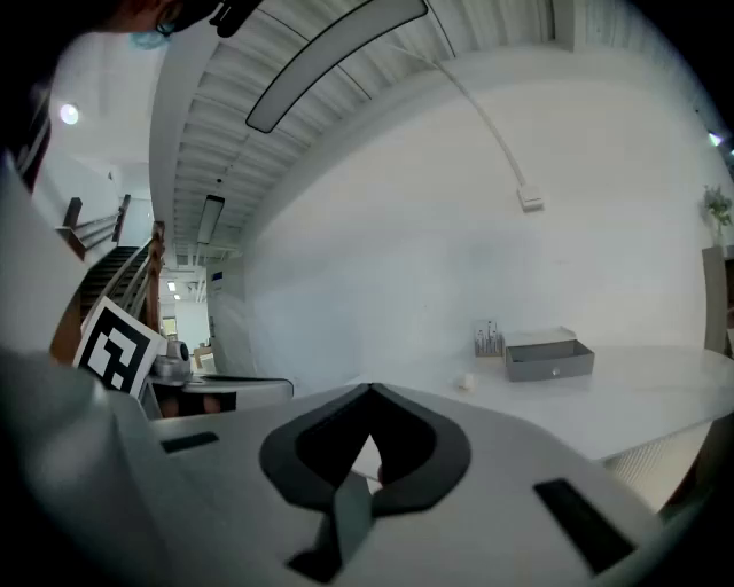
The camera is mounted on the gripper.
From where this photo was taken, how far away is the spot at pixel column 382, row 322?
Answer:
approx. 88.5 centimetres
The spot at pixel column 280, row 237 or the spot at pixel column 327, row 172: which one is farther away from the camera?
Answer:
the spot at pixel column 280, row 237
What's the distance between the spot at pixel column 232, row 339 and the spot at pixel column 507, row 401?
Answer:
approx. 307.4 centimetres
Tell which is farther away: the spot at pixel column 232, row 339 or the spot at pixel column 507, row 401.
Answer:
the spot at pixel column 232, row 339
